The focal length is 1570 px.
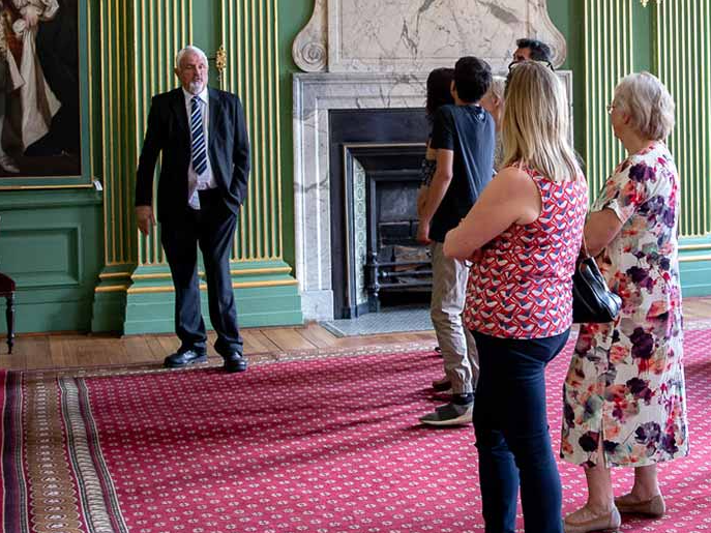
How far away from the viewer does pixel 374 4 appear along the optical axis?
29.8 ft

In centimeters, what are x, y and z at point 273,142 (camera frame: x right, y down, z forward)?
(-45, -70, 895)

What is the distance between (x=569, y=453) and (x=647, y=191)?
73 centimetres

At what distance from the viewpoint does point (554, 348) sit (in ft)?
11.5

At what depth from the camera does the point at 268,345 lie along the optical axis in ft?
26.5

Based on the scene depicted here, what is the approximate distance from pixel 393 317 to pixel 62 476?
4.06 meters

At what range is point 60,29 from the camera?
8.59 meters

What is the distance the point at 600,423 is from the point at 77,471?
6.40 ft

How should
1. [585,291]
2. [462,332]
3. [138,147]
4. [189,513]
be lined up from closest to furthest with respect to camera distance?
[585,291]
[189,513]
[462,332]
[138,147]

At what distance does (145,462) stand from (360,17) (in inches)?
171

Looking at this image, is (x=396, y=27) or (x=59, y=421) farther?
(x=396, y=27)

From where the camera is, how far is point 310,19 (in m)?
9.02

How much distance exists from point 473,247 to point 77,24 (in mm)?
5618

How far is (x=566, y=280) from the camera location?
3458mm

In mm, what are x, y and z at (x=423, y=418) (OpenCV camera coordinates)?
(256, 566, 5838)

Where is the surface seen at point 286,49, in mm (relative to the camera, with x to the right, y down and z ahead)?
(-387, -1235, 9004)

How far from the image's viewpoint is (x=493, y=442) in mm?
3565

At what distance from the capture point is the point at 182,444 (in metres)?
5.61

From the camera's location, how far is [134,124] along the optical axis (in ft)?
28.5

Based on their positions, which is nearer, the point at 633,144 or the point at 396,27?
the point at 633,144

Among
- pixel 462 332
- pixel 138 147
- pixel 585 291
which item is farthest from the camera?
pixel 138 147

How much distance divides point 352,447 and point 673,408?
1.64 metres
